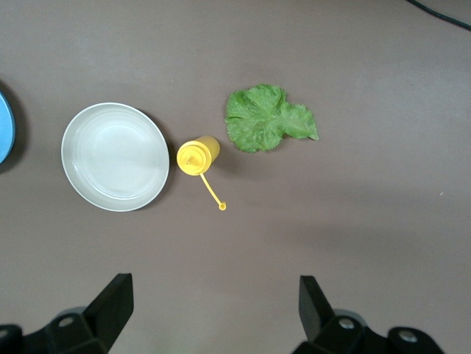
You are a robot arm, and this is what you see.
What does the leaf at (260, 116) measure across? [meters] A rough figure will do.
About 0.14 m
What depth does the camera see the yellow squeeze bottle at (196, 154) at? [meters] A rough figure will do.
About 0.38 m
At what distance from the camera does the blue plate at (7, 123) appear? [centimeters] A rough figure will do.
About 52 cm
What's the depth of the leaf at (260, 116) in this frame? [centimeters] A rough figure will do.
About 50 cm
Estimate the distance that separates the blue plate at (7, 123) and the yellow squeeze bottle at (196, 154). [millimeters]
About 400 mm
